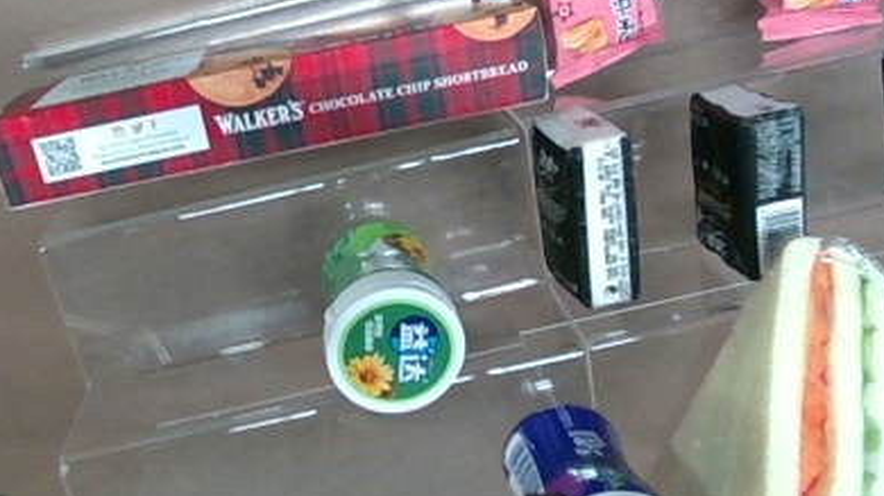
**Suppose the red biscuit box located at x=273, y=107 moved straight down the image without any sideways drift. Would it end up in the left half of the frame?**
Yes.

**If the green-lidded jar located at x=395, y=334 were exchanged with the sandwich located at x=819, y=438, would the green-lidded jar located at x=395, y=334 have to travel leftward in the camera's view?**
No.

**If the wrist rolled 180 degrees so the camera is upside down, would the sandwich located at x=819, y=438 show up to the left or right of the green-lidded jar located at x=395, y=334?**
Left.

